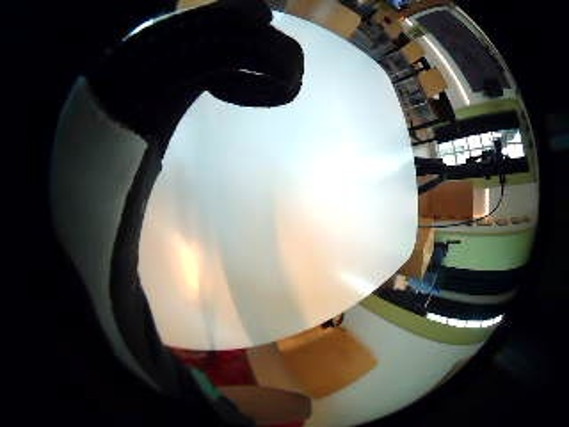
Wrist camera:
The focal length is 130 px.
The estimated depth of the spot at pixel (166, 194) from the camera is 11 cm.
